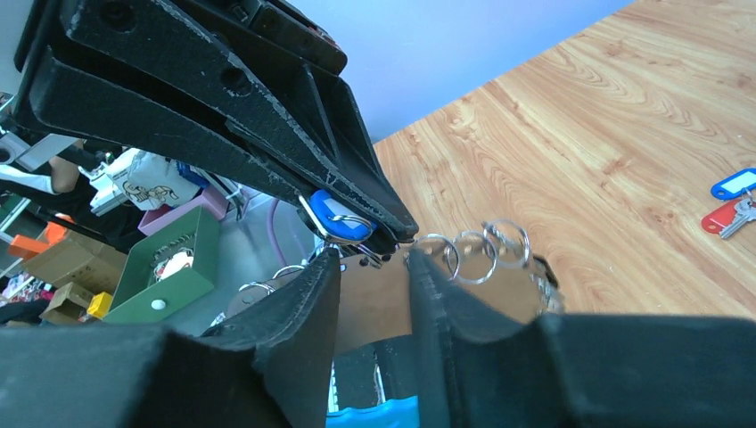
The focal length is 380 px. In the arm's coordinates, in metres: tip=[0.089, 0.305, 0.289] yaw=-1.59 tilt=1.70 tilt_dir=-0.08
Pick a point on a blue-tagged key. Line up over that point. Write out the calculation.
Blue-tagged key: at (728, 189)
Spot straight below the gripper: (359, 258)
Offset right in the picture ≈ 0.264 m
Offset up in the picture ≈ 0.197 m
Picture right, in the arm's axes = (cos(yaw), sin(yaw)) = (cos(-1.59), sin(-1.59)) = (-0.019, -1.000)
Picture up, in the arm's axes = (-sin(yaw), cos(yaw)) = (1.000, -0.019)
Move = offset right × picture right + offset up × picture up = 0.264 × (-0.019, -1.000) + 0.197 × (1.000, -0.019) = (0.192, -0.268) m
Target = tip + move = (0.089, 0.305) + (0.192, -0.268) = (0.281, 0.037) m
Length of the move = √(0.192² + (-0.268)²) = 0.330 m
Already lined up (within 0.02 m)? 0.330 ≥ 0.02, so no
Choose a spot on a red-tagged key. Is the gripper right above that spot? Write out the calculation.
Red-tagged key: at (715, 222)
Spot straight below the gripper: (359, 258)
Offset right in the picture ≈ 0.236 m
Offset up in the picture ≈ 0.166 m
Picture right, in the arm's axes = (cos(yaw), sin(yaw)) = (cos(-1.59), sin(-1.59)) = (-0.019, -1.000)
Picture up, in the arm's axes = (-sin(yaw), cos(yaw)) = (1.000, -0.019)
Move = offset right × picture right + offset up × picture up = 0.236 × (-0.019, -1.000) + 0.166 × (1.000, -0.019) = (0.162, -0.239) m
Target = tip + move = (0.089, 0.305) + (0.162, -0.239) = (0.251, 0.066) m
Length of the move = √(0.162² + (-0.239)²) = 0.289 m
Lined up (within 0.02 m)? 0.289 ≥ 0.02, so no
